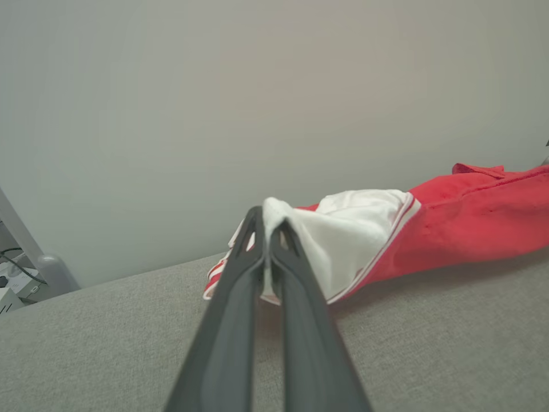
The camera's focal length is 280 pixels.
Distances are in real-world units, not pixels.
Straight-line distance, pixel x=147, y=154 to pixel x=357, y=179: 38 centimetres.
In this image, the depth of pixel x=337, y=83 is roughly 44 centimetres.
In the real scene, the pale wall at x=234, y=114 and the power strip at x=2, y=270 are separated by 89 centimetres, point to point.
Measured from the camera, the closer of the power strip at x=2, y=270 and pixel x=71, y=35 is pixel x=71, y=35.
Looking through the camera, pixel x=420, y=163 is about 57 centimetres away.
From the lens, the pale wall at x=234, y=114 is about 42 centimetres away.
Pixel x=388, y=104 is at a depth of 48 centimetres.
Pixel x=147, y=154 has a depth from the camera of 42 centimetres.
